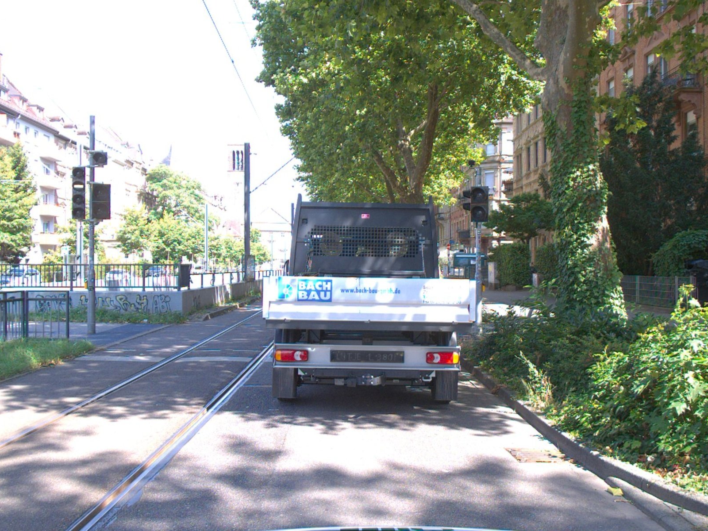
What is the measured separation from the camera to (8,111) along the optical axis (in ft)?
217

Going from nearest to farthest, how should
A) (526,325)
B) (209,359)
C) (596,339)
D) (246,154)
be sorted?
(596,339), (526,325), (209,359), (246,154)

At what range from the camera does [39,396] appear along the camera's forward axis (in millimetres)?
8275

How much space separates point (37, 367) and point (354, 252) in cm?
491

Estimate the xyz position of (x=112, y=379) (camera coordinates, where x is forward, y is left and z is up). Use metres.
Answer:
(9.61, 3.24, -1.46)

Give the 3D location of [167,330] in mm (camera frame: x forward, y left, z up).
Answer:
(16753, 4353, -1445)

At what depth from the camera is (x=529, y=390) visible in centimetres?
812

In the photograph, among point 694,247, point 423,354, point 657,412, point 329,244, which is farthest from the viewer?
point 694,247

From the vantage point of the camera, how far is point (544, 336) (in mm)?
9222

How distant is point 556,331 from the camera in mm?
8631

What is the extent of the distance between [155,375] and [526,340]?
16.9ft

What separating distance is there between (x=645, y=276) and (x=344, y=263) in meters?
19.7

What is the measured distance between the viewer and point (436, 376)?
7158mm

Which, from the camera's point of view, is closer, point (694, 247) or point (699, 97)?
point (694, 247)

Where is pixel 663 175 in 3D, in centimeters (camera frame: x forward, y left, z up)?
(2496, -1083, 303)

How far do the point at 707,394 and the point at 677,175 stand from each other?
77.1 ft

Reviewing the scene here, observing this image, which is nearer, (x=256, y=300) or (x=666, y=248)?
(x=666, y=248)

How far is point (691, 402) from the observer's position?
16.6 feet

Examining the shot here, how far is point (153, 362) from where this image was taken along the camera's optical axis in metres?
11.3

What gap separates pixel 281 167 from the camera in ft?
112

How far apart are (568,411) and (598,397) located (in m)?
0.53

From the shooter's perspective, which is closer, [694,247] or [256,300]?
[694,247]

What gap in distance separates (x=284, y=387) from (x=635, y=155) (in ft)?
72.0
